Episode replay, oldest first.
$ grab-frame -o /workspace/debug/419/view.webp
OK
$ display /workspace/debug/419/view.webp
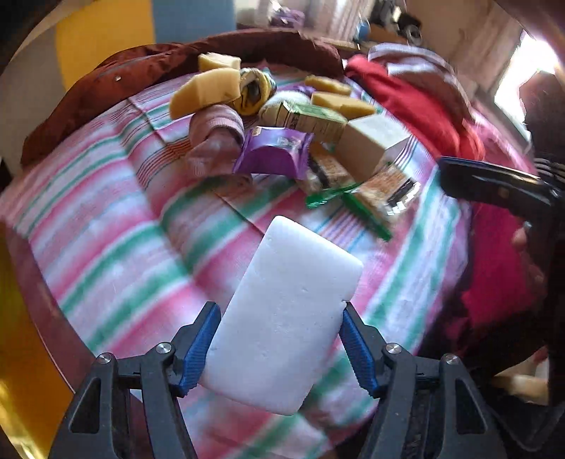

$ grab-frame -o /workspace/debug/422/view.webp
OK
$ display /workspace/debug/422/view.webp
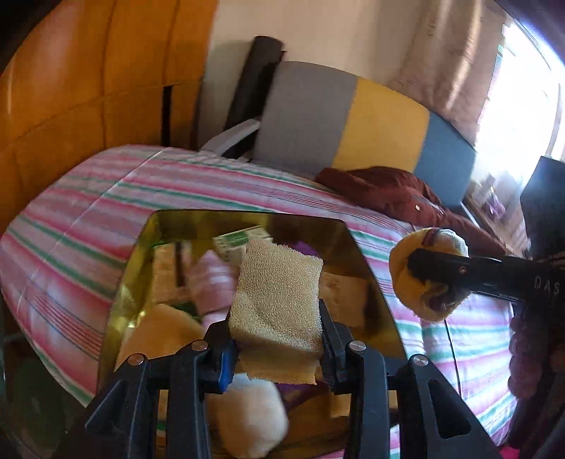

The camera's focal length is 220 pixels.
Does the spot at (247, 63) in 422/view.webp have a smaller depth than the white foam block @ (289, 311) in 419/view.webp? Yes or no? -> No.
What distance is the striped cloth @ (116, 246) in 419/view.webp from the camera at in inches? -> About 6.1 in.
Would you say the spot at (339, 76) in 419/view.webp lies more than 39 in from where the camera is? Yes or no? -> No.
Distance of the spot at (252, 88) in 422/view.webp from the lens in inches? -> About 33.0 in.
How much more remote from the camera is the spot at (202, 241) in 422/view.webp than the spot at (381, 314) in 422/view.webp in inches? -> About 3.1 in.
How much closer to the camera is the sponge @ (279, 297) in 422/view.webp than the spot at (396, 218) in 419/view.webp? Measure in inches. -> 4.0 in.
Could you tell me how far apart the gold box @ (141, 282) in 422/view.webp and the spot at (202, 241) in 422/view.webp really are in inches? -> About 4.0 in.
